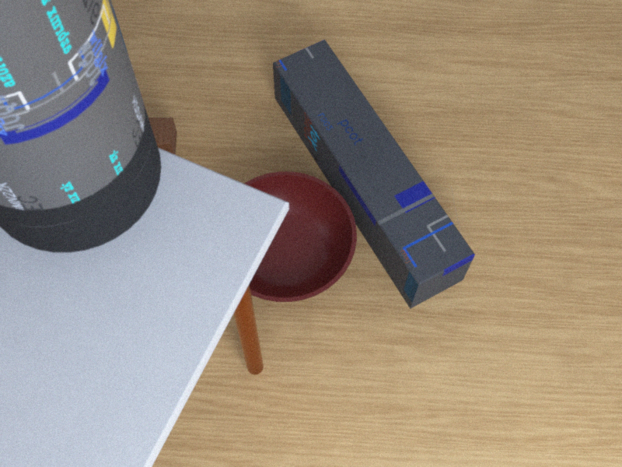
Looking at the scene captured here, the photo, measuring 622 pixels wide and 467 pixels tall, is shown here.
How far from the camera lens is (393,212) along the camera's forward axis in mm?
527

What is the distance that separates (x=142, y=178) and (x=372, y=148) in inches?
9.83

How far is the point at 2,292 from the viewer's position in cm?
32.8

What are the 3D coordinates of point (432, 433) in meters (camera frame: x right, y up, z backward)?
(0.077, -0.127, -0.513)

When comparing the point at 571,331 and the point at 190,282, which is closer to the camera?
the point at 190,282

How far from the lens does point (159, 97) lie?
2.031ft

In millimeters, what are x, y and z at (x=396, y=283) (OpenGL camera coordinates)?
(58, -34, -549)

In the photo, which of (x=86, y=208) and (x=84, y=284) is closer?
(x=86, y=208)

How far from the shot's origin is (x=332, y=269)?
0.55m

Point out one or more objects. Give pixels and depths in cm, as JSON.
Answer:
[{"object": "bowl", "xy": [304, 239], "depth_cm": 56.5}]

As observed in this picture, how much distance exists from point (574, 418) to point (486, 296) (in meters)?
0.10

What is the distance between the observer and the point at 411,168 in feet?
1.78

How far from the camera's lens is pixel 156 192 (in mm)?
347

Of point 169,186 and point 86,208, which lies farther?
point 169,186

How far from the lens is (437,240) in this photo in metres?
0.52

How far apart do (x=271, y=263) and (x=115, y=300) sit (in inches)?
9.32

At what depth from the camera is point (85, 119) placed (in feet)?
0.88

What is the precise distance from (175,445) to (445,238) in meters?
0.22
